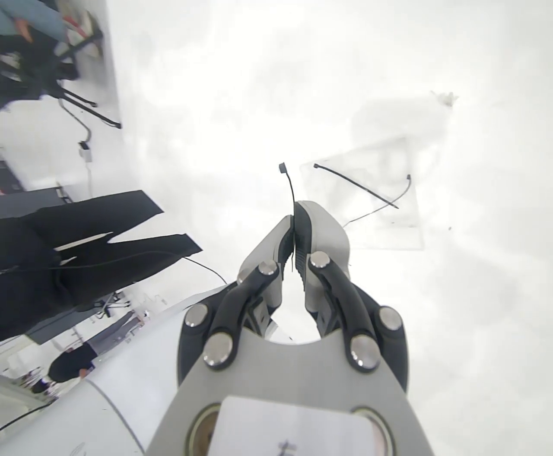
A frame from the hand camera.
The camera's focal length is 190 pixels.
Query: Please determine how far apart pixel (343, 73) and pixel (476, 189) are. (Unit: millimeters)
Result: About 149 mm.
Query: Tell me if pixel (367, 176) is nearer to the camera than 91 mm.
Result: No.
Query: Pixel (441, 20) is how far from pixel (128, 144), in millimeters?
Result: About 565 mm.
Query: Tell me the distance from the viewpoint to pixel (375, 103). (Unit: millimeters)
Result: About 170 mm.
